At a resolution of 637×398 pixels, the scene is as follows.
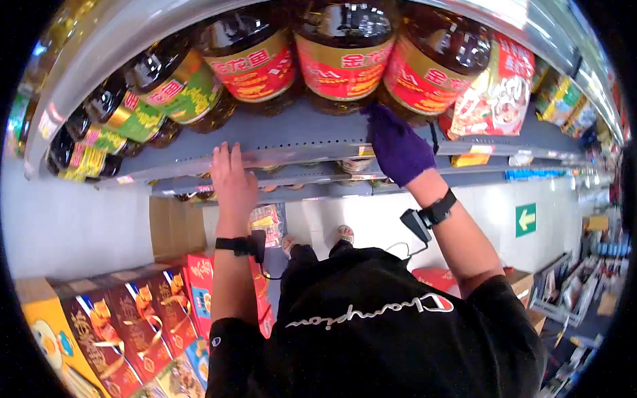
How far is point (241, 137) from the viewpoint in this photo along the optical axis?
463 mm

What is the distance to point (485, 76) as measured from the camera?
27.8 cm

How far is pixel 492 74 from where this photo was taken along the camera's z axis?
0.887ft

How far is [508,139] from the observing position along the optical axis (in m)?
0.399

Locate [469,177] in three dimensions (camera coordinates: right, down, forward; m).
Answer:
(1.028, -0.134, 1.135)

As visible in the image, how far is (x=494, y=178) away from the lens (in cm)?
113.5

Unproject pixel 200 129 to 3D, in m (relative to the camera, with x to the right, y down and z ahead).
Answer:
(-0.297, -0.172, 0.440)

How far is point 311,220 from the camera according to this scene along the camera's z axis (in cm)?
136.9

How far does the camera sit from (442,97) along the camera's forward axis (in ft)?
0.861

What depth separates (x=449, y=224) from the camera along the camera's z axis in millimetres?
304

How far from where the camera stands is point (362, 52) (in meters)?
0.208

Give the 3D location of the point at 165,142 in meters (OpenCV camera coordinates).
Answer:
(-0.430, -0.153, 0.450)
